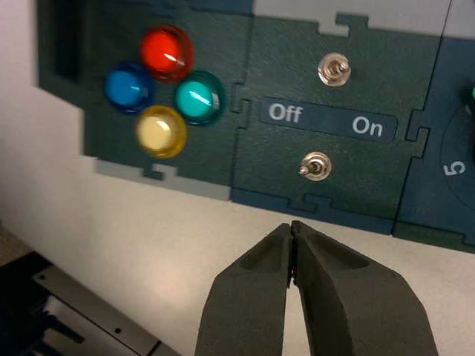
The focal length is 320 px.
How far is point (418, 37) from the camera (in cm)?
15.8
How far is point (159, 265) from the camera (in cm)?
32.4
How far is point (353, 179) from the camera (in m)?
0.18
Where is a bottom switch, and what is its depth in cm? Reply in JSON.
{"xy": [315, 165], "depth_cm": 18.1}
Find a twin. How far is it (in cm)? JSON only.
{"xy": [333, 70], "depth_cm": 17.0}
